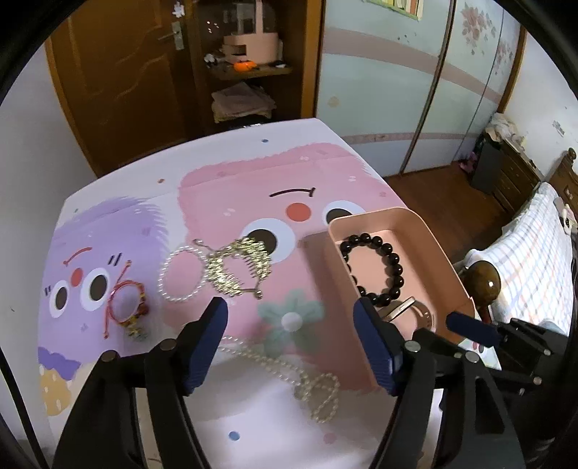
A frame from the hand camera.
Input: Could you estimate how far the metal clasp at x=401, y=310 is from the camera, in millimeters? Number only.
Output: 197
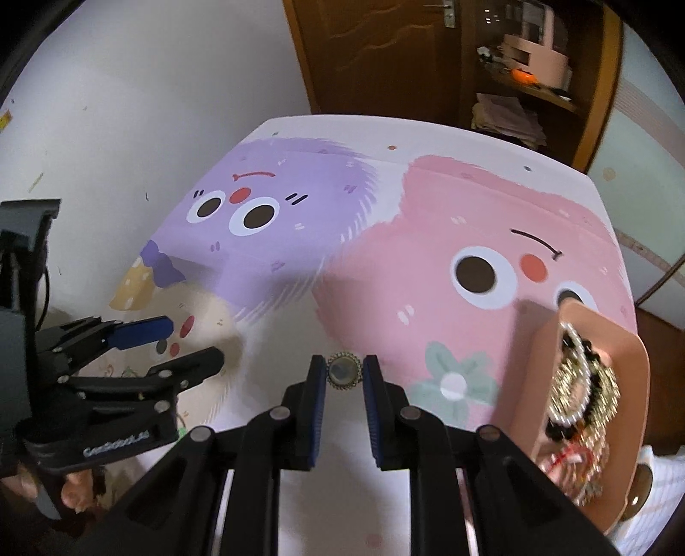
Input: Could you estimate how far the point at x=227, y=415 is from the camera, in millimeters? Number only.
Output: 183
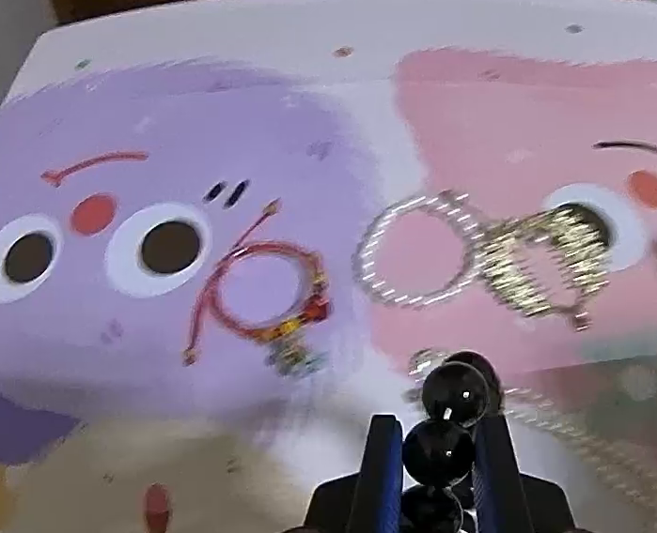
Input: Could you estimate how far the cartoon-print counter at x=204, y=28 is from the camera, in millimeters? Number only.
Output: 472
